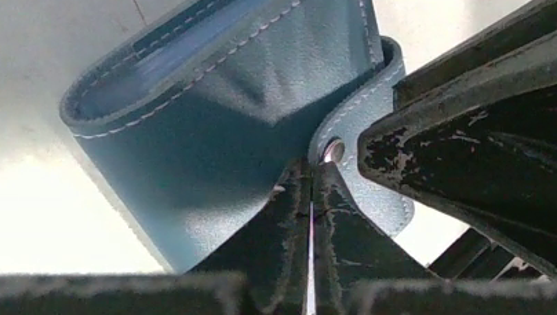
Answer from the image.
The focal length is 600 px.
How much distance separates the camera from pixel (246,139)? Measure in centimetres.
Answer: 13.4 cm
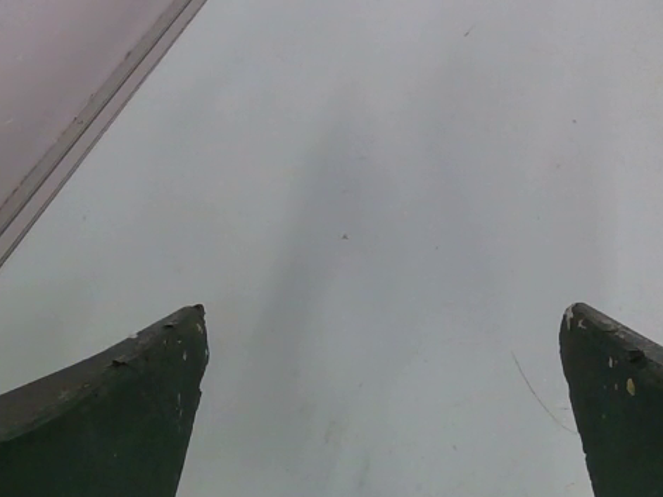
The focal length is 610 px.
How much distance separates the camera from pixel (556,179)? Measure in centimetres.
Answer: 29.3 cm
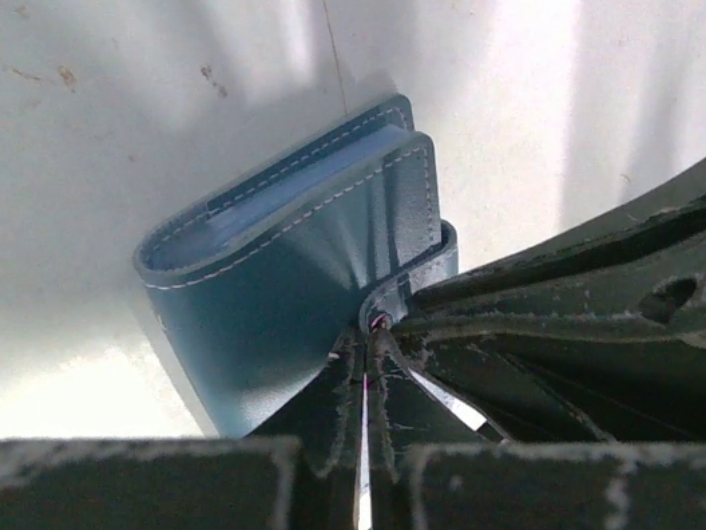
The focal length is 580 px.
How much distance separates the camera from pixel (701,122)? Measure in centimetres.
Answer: 28.4 cm
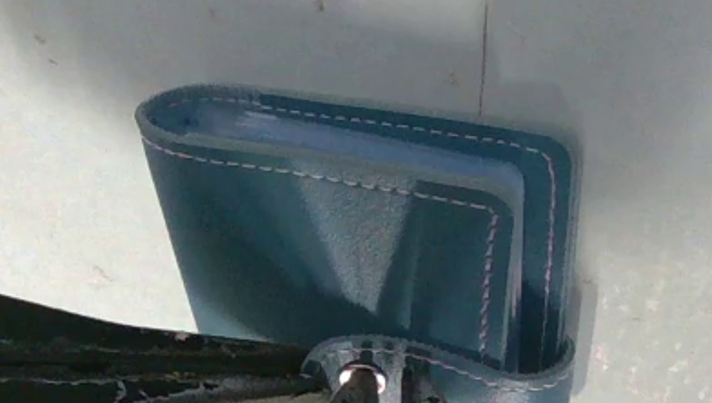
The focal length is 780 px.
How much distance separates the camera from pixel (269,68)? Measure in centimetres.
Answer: 14.4 cm
